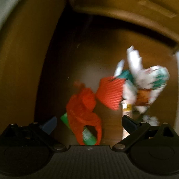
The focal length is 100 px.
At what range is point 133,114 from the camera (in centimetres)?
32.6

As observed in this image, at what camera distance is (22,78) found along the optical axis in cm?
15.6

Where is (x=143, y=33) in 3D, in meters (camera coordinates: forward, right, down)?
(0.350, 0.228, -0.240)

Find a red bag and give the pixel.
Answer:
(82, 108)

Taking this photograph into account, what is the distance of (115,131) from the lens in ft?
1.061

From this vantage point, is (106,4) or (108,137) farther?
(108,137)

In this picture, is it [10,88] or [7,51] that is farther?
[10,88]

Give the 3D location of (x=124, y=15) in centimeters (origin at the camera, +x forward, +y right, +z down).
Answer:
(23.2, 10.2, -22.0)

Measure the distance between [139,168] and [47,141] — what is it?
0.210 ft

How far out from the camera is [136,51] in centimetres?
34.8

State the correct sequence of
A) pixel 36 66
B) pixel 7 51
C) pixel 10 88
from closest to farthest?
pixel 7 51 < pixel 10 88 < pixel 36 66

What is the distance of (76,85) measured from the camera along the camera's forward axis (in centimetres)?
34.3

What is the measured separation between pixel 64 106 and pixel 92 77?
0.440ft

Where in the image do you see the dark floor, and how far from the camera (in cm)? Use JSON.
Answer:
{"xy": [79, 58], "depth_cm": 34.8}

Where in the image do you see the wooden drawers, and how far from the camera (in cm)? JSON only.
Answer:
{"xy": [125, 17], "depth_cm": 24.4}

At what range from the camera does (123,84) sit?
1.059 feet

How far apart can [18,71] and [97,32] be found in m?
0.321

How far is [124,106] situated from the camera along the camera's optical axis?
328 mm

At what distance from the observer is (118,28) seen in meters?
0.352

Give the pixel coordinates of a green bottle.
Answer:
[88, 137]

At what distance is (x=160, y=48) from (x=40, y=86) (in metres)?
0.504
